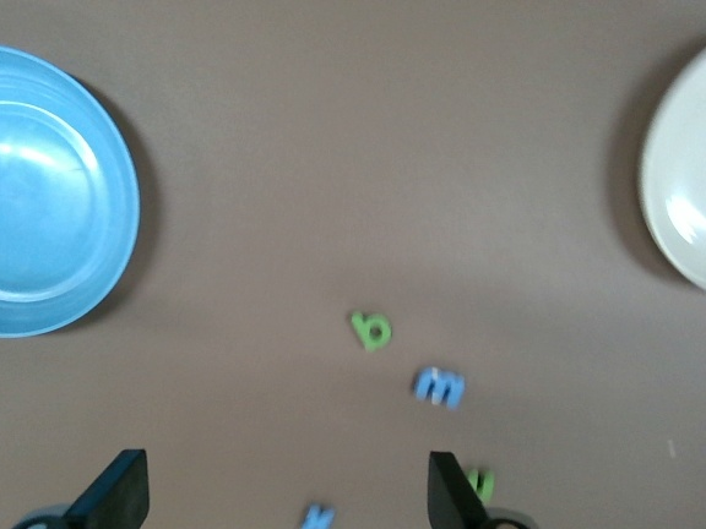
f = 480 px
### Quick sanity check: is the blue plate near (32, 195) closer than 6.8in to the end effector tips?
No.

